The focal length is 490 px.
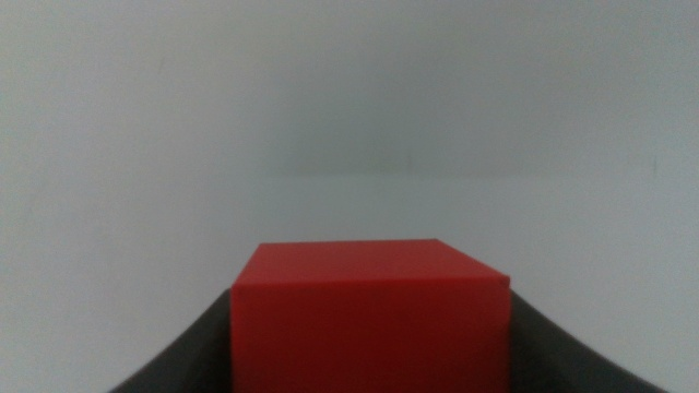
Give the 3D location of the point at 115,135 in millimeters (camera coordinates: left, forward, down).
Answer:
(99, 205, -26)

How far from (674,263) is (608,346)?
1.98 inches

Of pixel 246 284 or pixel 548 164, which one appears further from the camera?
pixel 548 164

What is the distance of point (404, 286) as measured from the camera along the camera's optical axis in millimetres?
95

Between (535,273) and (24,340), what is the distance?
0.219 meters

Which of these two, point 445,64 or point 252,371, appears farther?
point 445,64

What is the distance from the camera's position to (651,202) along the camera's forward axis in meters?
0.232

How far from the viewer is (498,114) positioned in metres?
0.224

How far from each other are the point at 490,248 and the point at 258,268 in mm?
132

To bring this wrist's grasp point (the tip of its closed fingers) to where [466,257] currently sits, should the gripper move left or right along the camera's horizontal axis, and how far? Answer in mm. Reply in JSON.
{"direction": "right", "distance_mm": 28}

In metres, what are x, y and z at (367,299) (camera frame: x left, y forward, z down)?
(-0.002, 0.093, 0.019)

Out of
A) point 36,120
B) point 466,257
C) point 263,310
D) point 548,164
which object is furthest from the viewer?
point 548,164

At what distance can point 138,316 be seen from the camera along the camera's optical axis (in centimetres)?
20.6

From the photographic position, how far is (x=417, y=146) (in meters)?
0.220

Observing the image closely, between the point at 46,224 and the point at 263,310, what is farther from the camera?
the point at 46,224

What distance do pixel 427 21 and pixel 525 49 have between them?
0.047m

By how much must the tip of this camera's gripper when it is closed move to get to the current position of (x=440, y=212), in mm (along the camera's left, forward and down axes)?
(-35, 102, -23)

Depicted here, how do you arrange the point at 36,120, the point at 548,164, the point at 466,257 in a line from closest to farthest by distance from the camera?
the point at 466,257, the point at 36,120, the point at 548,164

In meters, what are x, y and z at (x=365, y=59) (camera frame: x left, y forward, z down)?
(-0.005, 0.218, -0.061)

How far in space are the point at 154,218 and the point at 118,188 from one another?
0.063 feet

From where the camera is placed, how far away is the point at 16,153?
20.1 centimetres

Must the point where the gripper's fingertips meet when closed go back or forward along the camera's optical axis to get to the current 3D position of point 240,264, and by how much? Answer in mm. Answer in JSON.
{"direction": "forward", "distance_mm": 92}

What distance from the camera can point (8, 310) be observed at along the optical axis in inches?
7.88

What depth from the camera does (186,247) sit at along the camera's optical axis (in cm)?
20.8

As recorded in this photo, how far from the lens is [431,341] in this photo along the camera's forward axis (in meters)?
0.095

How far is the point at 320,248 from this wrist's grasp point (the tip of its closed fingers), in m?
0.058

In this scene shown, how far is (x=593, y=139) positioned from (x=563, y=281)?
0.219 ft
